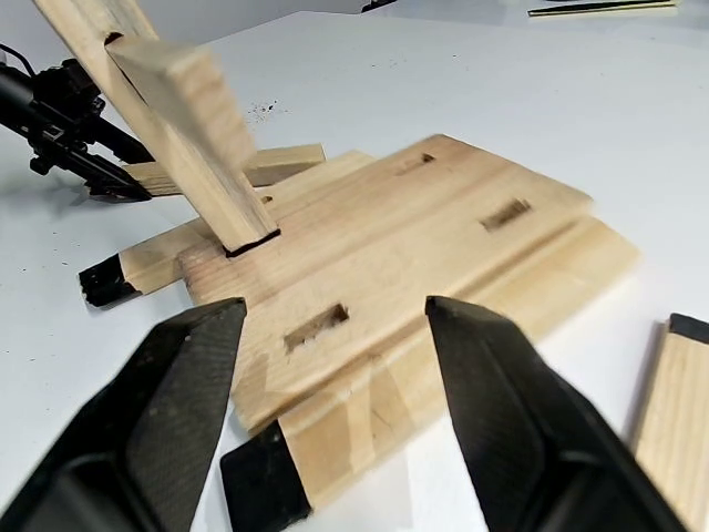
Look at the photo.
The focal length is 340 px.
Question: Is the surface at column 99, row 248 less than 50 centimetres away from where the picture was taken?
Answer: yep

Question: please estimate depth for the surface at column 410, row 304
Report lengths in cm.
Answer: Roughly 16.4 centimetres from the viewpoint.

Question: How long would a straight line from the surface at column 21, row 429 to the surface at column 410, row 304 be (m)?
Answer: That's roughly 0.220 metres.

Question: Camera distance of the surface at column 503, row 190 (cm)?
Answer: Roughly 21.0 centimetres from the viewpoint.

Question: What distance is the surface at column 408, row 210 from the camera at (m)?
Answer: The depth is 0.212 metres.

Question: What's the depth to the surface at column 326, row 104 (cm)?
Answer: That's 41.2 centimetres.

